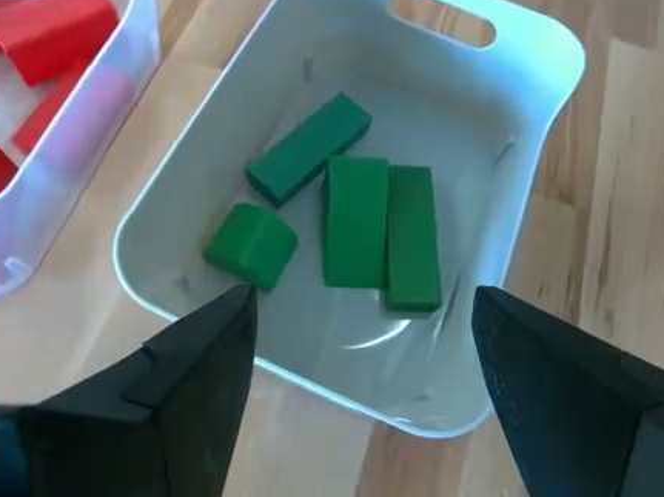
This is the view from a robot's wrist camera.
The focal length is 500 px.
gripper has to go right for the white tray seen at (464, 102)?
Yes
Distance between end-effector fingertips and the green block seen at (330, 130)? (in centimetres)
17.7 cm
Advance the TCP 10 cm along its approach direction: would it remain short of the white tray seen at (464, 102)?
Yes
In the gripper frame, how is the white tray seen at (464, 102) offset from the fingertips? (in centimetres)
Right: 6.8 cm / up: 2.3 cm / forward: 20.1 cm
